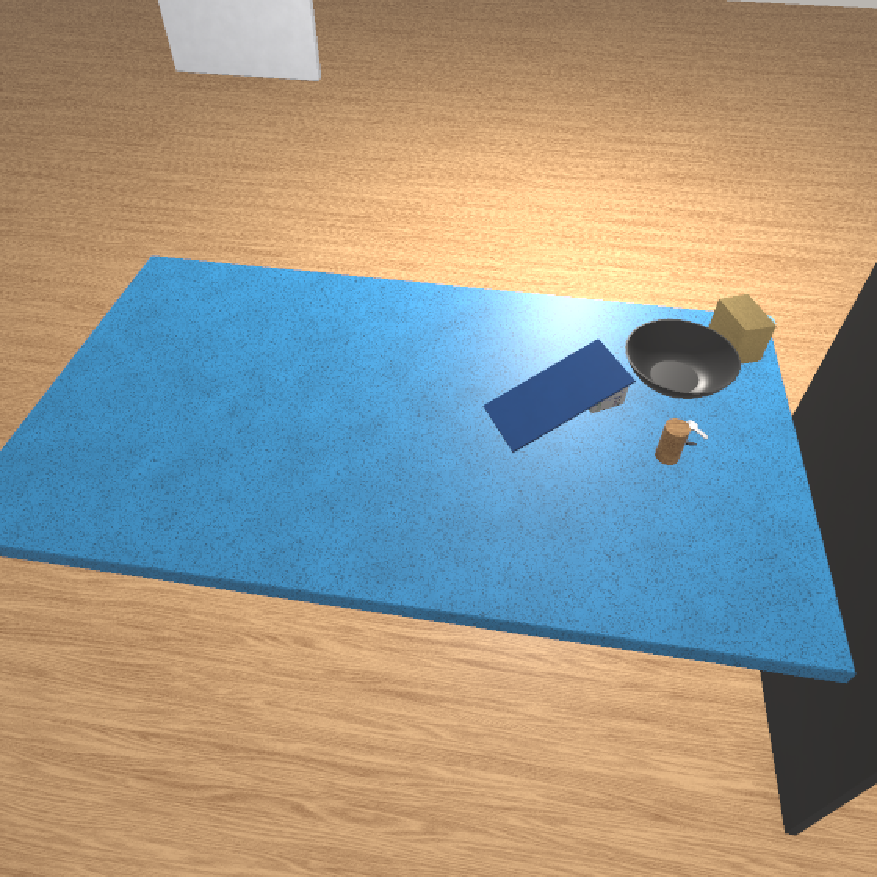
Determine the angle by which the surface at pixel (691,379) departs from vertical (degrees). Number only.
89
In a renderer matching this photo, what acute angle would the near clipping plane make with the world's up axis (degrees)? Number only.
48
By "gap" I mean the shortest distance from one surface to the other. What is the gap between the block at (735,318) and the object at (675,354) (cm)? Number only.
1.8
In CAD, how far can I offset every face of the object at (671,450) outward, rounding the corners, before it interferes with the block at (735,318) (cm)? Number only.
23.8
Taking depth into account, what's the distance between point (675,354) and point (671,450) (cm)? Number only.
25.2
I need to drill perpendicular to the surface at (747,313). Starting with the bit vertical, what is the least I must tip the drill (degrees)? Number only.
0
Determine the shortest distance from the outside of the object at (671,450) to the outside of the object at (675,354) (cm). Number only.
7.0
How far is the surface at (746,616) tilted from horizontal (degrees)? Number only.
0
